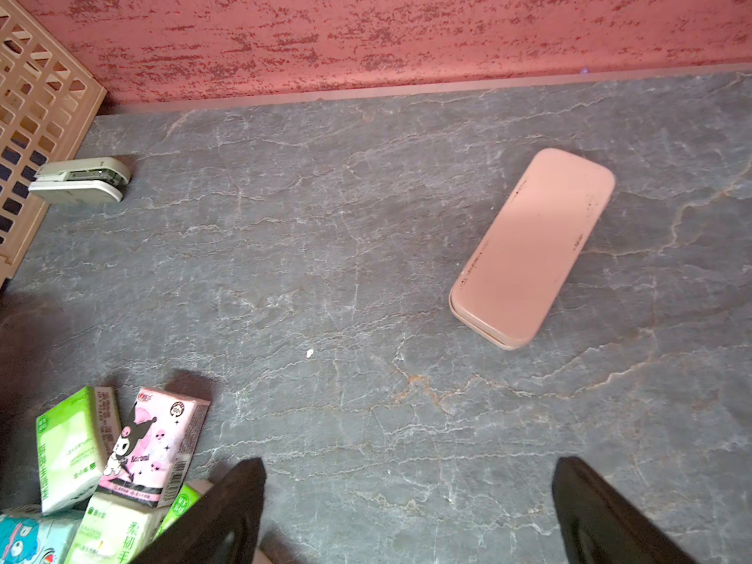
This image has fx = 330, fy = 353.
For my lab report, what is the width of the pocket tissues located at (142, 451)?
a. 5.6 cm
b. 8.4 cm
a.
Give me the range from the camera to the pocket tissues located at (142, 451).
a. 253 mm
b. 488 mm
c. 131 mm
a.
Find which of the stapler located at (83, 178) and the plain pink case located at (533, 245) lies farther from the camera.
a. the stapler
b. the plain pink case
a.
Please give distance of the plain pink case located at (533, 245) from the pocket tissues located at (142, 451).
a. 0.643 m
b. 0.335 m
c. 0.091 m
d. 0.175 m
b.
